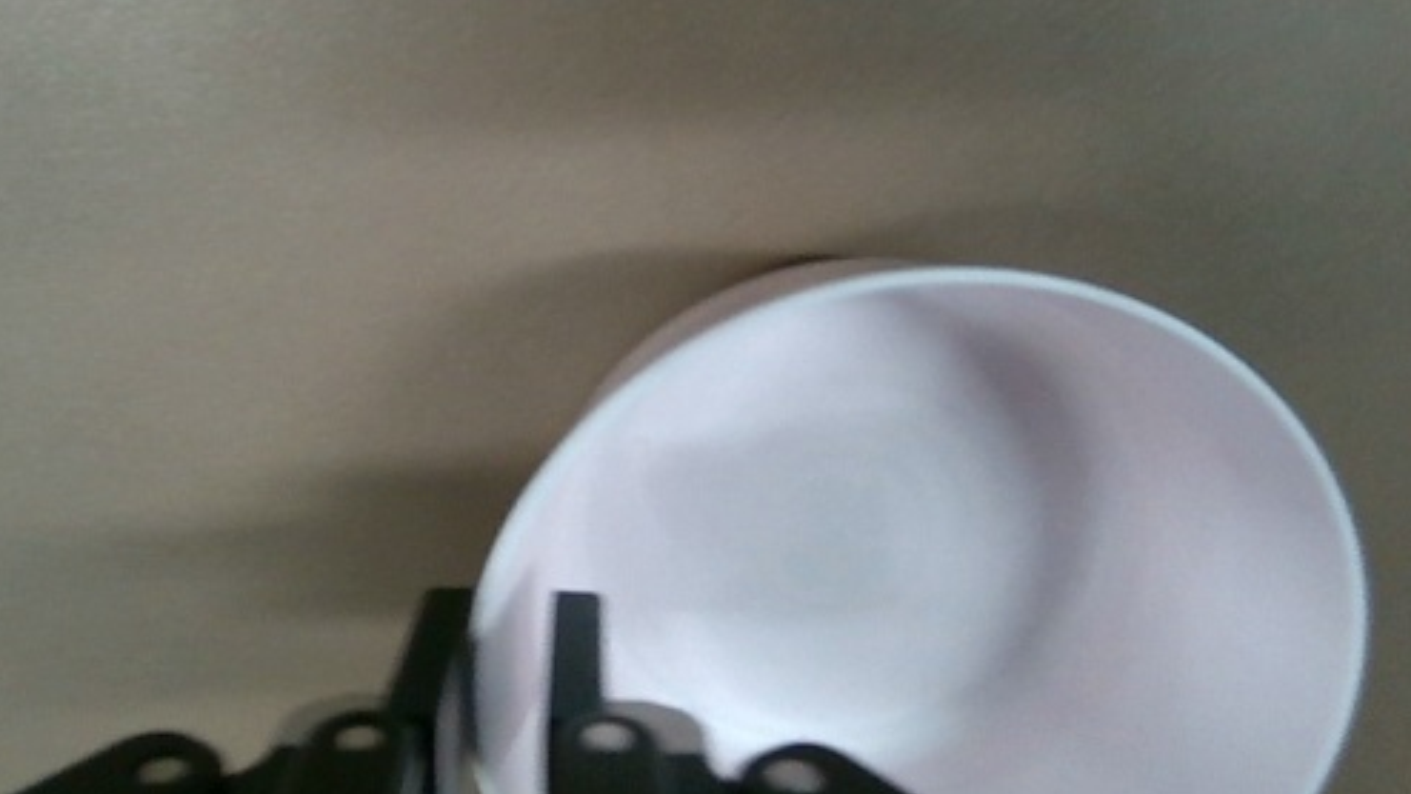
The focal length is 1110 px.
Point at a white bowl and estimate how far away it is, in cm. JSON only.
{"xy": [978, 529], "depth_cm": 17.6}
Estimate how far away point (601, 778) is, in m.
0.111
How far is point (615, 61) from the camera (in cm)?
16.4
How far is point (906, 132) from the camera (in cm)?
16.7
